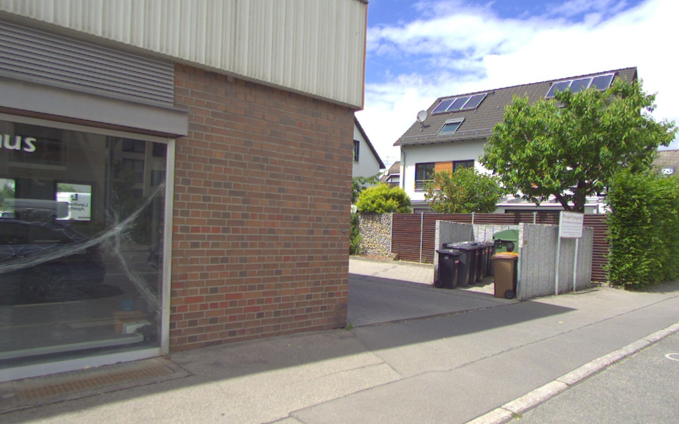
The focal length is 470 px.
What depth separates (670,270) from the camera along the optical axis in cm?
1425

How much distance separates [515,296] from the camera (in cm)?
1006

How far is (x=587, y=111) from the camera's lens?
13210 mm

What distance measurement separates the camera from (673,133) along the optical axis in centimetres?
1411

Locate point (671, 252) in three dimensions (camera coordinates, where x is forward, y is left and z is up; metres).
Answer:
(13.28, -9.37, -1.10)

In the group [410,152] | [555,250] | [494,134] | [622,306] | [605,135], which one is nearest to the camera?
[622,306]

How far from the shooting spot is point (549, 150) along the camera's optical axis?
14.0 m

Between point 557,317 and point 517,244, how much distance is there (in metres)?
3.15

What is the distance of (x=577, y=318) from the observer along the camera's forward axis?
811cm

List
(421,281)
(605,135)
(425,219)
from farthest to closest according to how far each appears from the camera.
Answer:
(425,219) > (605,135) > (421,281)

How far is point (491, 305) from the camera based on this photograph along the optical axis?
354 inches

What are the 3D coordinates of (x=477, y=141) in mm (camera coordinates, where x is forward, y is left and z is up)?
(28212, -8473, 3997)

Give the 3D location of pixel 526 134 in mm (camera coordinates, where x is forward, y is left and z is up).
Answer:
(15454, -6205, 2379)

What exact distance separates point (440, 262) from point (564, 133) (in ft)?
18.4

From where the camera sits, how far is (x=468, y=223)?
14.5 m

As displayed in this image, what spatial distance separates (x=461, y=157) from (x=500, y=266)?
19.5 metres

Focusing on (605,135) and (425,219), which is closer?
(605,135)

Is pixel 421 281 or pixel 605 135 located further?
pixel 605 135

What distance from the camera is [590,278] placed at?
12.5 metres

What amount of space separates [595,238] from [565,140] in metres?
3.04

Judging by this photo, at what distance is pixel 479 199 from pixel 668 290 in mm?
9894

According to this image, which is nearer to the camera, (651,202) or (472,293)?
(472,293)

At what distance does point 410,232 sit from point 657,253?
7767mm
